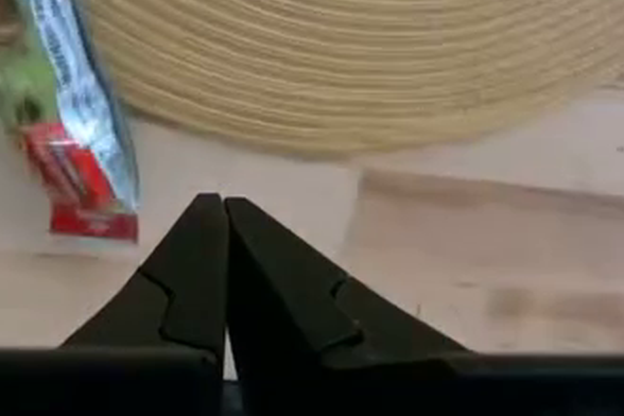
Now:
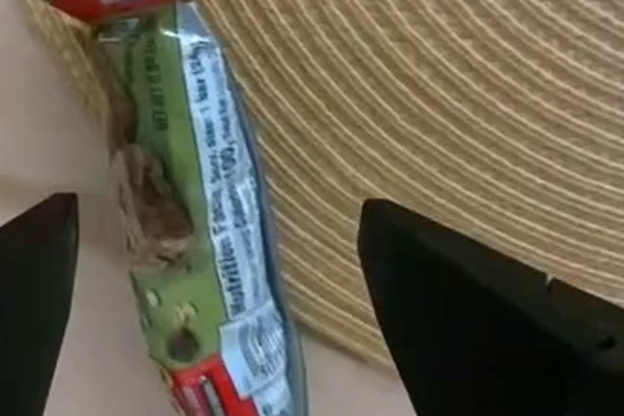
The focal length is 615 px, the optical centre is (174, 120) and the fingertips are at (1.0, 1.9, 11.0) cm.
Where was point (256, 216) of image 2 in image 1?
[69, 9]
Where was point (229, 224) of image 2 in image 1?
[48, 13]
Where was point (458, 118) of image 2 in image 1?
out of view
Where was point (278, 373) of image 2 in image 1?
[107, 129]
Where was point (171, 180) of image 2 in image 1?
out of view
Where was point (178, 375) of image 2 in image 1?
[29, 137]
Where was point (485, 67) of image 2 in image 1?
out of view
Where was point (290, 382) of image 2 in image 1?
[118, 137]
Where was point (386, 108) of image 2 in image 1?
out of view
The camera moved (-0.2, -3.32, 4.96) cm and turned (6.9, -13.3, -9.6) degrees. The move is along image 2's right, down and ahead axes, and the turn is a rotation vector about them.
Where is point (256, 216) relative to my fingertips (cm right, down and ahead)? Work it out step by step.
In image 1: (69, 9)
Lens distortion: small
Without the rotation = (69, 9) rotated by (-6.9, 13.3, 9.6) degrees = (226, 81)
Disparity in y = 81 − 216 = -135 px
Pixels from centre = 81 − 120 = -39 px
Depth = (focal length × move down − pixels from centre × move ahead) ÷ disparity = (615 × (-3.32) − (-39) × 4.96) ÷ (-135) = (-2041.8 − (-193.44)) ÷ (-135) = -1848.36 ÷ (-135) = 13.7 cm
Right of the camera = (x − centre x) × depth ÷ focal length = (256 − 174) × 13.7 ÷ 615 = 1.8 cm
Down from the camera = (y − centre y) × depth ÷ focal length = (216 − 120) × 13.7 ÷ 615 = 2.1 cm
From the fingertips = (right, down, depth) − fingertips = (1.8, 2.1, 13.7) − (1.0, 1.9, 11.0) = (0.8, 0.2, 2.7) cm
Between the fingers? no
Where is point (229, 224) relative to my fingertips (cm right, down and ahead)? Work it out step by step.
In image 1: (48, 13)
Lens distortion: small
Without the rotation = (48, 13) rotated by (-6.9, 13.3, 9.6) degrees = (206, 82)
Disparity in y = 82 − 224 = -142 px
Pixels from centre = 82 − 120 = -38 px
Depth = (focal length × move down − pixels from centre × move ahead) ÷ disparity = (615 × (-3.32) − (-38) × 4.96) ÷ (-142) = (-2041.8 − (-188.48)) ÷ (-142) = -1853.32 ÷ (-142) = 13.1 cm
Right of the camera = (x − centre x) × depth ÷ focal length = (229 − 174) × 13.1 ÷ 615 = 1.2 cm
Down from the camera = (y − centre y) × depth ÷ focal length = (224 − 120) × 13.1 ÷ 615 = 2.2 cm
From the fingertips = (right, down, depth) − fingertips = (1.2, 2.2, 13.1) − (1.0, 1.9, 11.0) = (0.2, 0.3, 2.1) cm
Between the fingers? no
